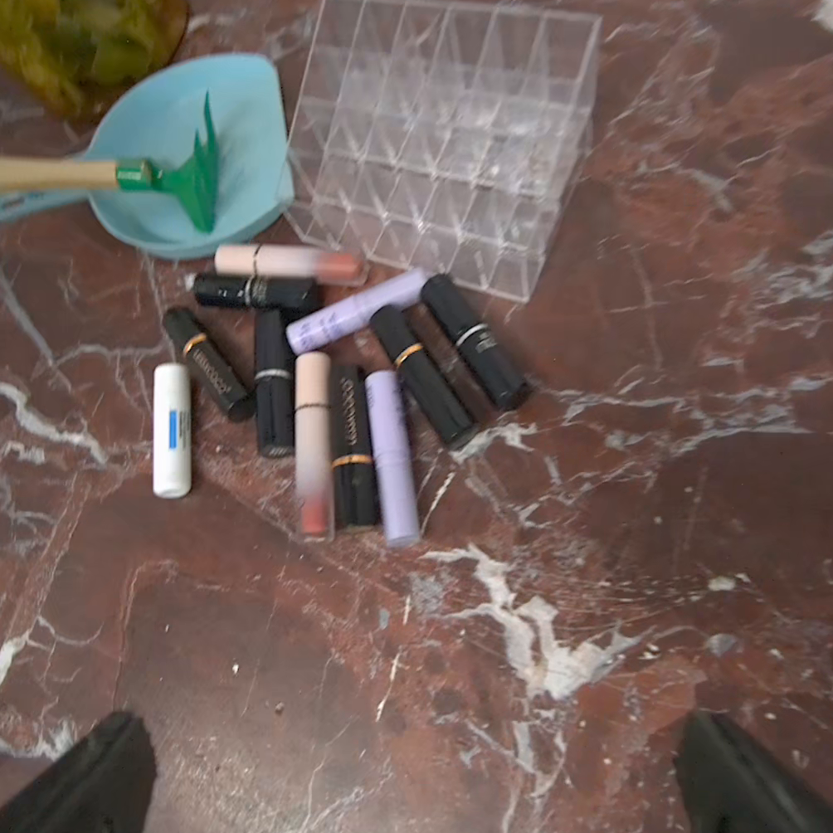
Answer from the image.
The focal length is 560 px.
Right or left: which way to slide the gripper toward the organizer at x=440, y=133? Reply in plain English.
For the organizer at x=440, y=133, it's right.
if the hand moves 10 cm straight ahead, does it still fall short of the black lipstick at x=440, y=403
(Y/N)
Y
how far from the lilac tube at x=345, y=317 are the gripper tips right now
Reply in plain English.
Estimated at 23.4 cm.
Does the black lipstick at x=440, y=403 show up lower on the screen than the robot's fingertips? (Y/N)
N.
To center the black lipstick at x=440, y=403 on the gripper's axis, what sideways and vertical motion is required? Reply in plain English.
Move 1.1 cm right and 2.8 cm down.
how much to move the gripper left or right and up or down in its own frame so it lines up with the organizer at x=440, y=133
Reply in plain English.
Move 1.2 cm right and 8.0 cm up.
